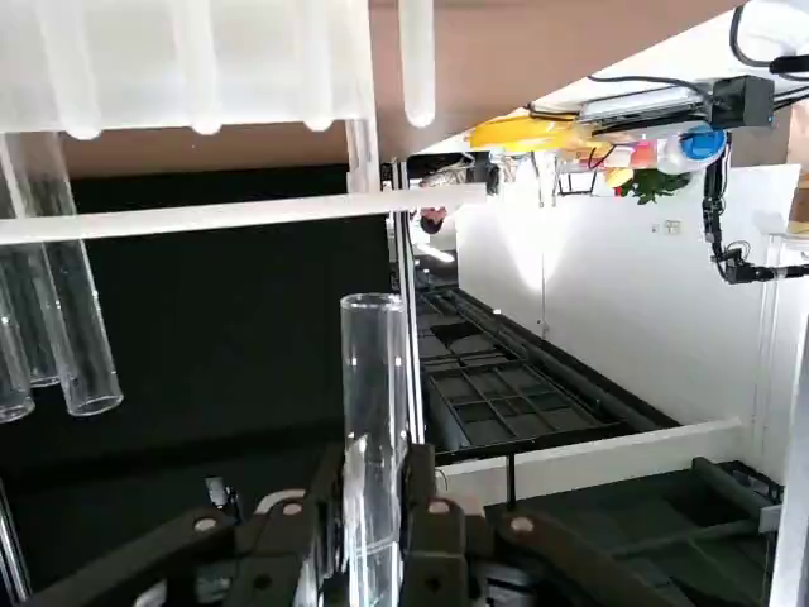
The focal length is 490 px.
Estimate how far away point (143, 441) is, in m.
1.347
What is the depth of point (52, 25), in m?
0.143
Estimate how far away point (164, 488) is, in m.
1.377
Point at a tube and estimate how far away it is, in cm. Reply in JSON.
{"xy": [374, 372], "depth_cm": 13.9}
